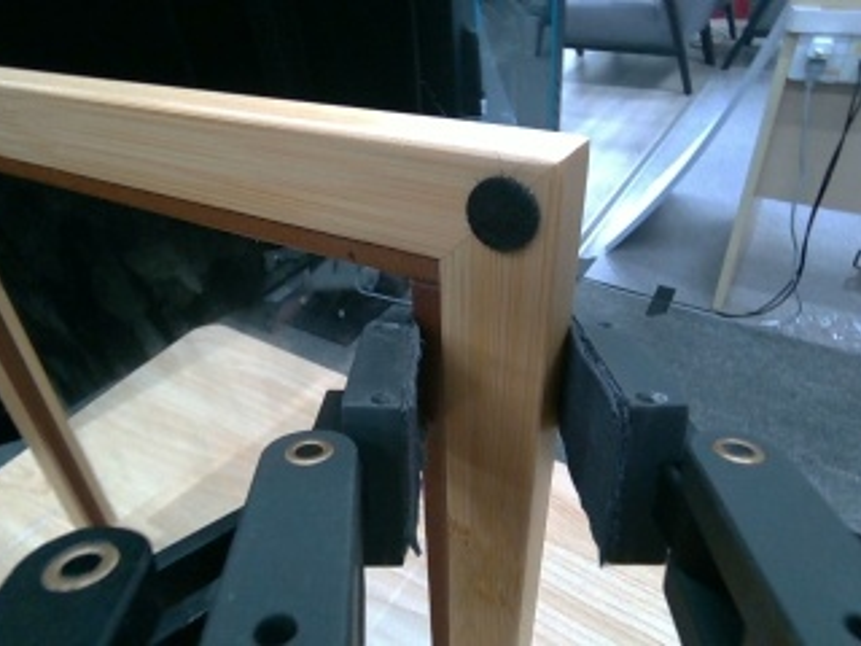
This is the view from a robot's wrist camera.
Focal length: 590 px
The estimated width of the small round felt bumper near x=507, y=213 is 1.0 centimetres.
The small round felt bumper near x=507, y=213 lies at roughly 7.9 centimetres from the camera.
